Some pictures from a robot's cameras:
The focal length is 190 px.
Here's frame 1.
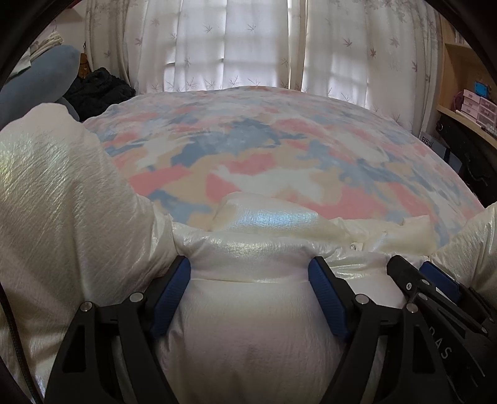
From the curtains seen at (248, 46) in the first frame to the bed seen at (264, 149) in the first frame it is 0.93 m.
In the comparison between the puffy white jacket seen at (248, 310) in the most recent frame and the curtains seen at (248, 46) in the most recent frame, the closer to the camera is the puffy white jacket.
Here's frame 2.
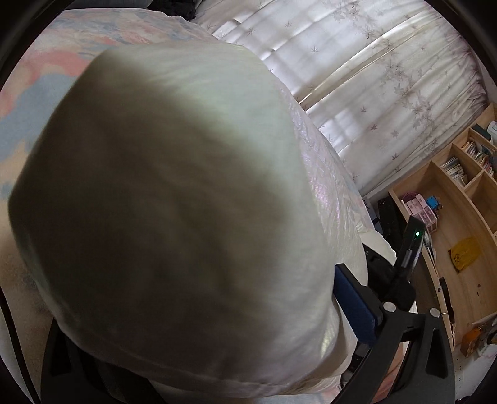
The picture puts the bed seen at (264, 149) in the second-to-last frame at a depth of 0.30 m.
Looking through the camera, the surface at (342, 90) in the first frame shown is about 0.87 m away.
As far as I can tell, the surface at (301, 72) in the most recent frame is 0.99 m from the camera.
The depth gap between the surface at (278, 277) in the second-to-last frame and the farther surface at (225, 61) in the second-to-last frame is 0.74 m.
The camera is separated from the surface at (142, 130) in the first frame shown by 0.38 m.
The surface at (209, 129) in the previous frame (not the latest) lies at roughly 0.36 m from the camera.
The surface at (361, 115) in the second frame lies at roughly 1.07 m from the camera.
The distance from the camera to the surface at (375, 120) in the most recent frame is 1.06 m.
